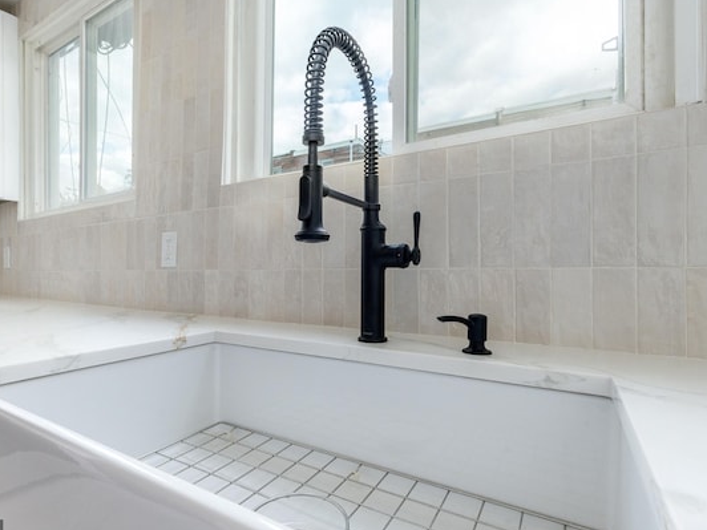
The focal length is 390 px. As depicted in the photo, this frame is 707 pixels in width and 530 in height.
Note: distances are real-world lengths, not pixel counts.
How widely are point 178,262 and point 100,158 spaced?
862mm

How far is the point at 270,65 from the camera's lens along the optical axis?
1.26 meters

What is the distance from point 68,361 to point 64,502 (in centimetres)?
35

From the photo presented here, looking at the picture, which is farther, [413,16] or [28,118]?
[28,118]

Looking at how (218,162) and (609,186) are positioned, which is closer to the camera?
(609,186)

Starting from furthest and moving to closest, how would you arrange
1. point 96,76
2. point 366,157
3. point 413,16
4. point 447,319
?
point 96,76
point 413,16
point 366,157
point 447,319

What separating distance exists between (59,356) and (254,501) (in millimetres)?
393

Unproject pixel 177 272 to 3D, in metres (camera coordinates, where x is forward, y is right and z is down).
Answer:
(1.30, -0.59, 0.03)

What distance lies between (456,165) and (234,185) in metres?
0.67

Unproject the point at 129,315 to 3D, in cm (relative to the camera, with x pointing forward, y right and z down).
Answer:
(120, -71, 16)

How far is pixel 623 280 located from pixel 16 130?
264 centimetres

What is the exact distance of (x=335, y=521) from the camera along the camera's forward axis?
525mm

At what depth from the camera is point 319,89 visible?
29.0 inches

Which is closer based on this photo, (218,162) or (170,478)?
(170,478)

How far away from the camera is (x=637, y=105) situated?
736 millimetres

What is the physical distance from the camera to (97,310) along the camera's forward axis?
4.43 ft

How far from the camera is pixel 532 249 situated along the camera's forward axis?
2.54 feet

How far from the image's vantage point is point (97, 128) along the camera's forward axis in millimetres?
1762

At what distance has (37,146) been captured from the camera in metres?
1.96

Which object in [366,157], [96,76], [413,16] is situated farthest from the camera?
[96,76]

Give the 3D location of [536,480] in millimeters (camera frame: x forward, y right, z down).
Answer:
(575, 261, 310)

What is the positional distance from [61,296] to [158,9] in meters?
1.26

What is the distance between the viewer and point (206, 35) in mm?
1266
